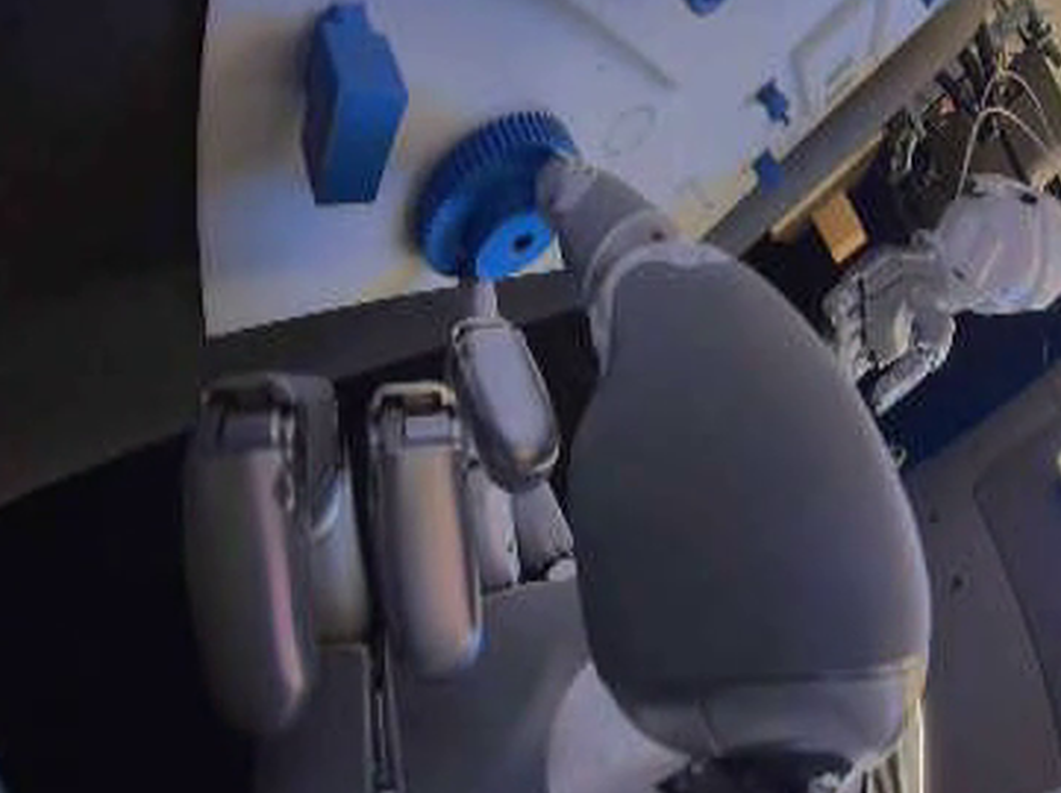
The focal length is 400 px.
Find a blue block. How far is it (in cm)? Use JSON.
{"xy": [360, 95], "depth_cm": 5.4}
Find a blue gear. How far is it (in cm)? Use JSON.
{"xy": [477, 215], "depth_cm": 11.9}
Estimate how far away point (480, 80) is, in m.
0.096
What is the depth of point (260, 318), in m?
0.114
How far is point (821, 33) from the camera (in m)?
0.162
